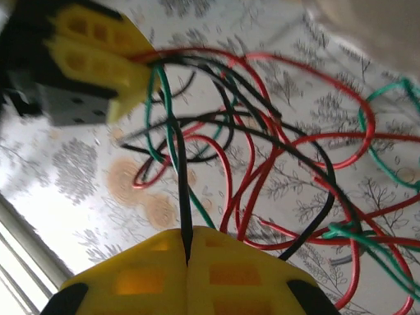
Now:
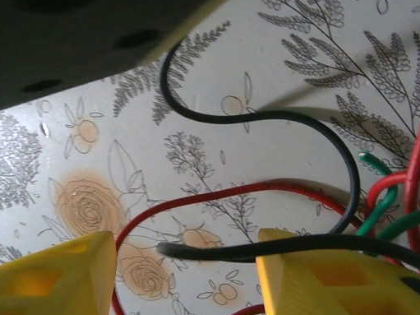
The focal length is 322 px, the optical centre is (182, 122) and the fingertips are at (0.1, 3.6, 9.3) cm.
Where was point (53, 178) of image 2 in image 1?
[104, 169]
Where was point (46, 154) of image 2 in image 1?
[99, 156]
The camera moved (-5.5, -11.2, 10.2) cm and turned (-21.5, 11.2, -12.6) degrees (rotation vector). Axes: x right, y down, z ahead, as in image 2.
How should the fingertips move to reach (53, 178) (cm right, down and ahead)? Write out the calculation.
Same point in image 1: (104, 169)
Lens distortion: small
Without the rotation = (104, 169) rotated by (21.5, -11.2, 12.6) degrees = (34, 18)
Shift in y = 18 - 178 = -160 px
Pixels from centre = 18 - 122 = -104 px
Depth = (focal length × move down - pixels from centre × move ahead) / shift = (322 × (-11.2) - (-104) × 10.2) / (-160) = (-3606.4 - (-1060.8)) / (-160) = -2545.6 / (-160) = 15.9 cm
Right of the camera = (x - centre x) × depth / focal length = (53 - 182) × 15.9 / 322 = -6.4 cm
Down from the camera = (y - centre y) × depth / focal length = (178 - 122) × 15.9 / 322 = 2.8 cm
From the fingertips = (right, down, depth) - fingertips = (-6.4, 2.8, 15.9) - (0.1, 3.6, 9.3) = (-6.5, -0.8, 6.6) cm
Between the fingers? no
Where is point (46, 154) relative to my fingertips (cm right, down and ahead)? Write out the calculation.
Same point in image 1: (99, 156)
Lens distortion: small
Without the rotation = (99, 156) rotated by (21.5, -11.2, 12.6) degrees = (30, 2)
Shift in y = 2 - 154 = -152 px
Pixels from centre = 2 - 122 = -120 px
Depth = (focal length × move down - pixels from centre × move ahead) / shift = (322 × (-11.2) - (-120) × 10.2) / (-152) = (-3606.4 - (-1224)) / (-152) = -2382.4 / (-152) = 15.7 cm
Right of the camera = (x - centre x) × depth / focal length = (46 - 182) × 15.7 / 322 = -6.6 cm
Down from the camera = (y - centre y) × depth / focal length = (154 - 122) × 15.7 / 322 = 1.6 cm
From the fingertips = (right, down, depth) - fingertips = (-6.6, 1.6, 15.7) - (0.1, 3.6, 9.3) = (-6.7, -2.0, 6.4) cm
Between the fingers? no
